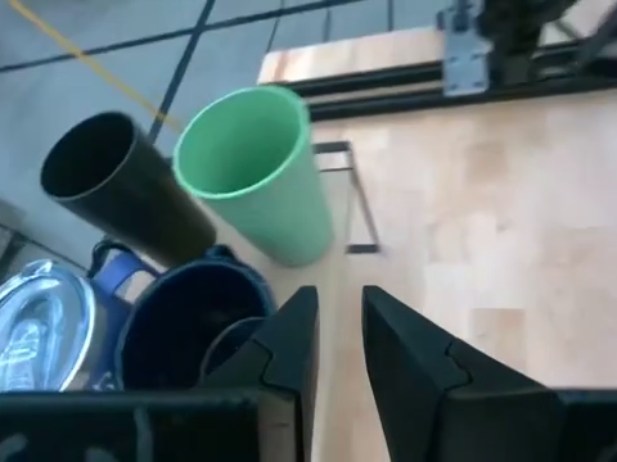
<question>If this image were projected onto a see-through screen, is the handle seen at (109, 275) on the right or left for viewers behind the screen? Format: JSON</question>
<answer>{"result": "right"}</answer>
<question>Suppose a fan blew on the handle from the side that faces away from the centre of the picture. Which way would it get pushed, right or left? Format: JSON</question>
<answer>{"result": "right"}</answer>
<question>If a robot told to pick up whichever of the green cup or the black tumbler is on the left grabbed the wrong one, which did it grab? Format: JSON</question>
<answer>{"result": "the green cup"}</answer>
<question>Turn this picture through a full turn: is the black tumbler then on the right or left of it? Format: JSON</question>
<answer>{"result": "left"}</answer>
